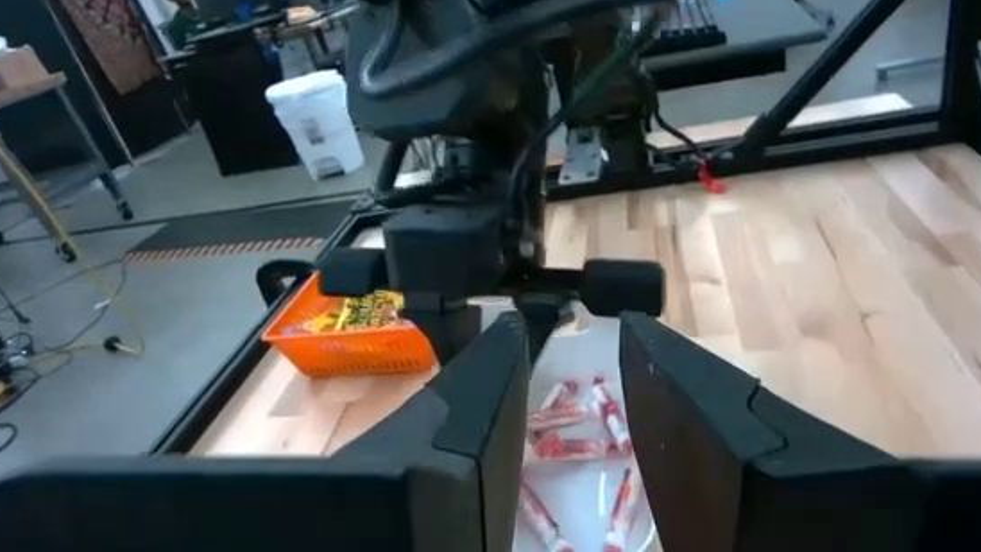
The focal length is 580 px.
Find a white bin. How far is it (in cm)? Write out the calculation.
Position in the image: (308, 97)
Endpoints: (302, 77), (326, 175)
Size in the image = √((326 - 302)² + (175 - 77)²) = 101 px
Real size ≈ 62.2 cm
Distance = focal length · real size / size in the image = 580 · 62.2 / 101 = 357.2 cm
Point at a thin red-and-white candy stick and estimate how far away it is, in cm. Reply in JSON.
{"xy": [536, 513], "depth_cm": 33.7}
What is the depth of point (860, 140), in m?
0.64
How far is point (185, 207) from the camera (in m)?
3.89
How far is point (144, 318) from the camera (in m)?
2.63
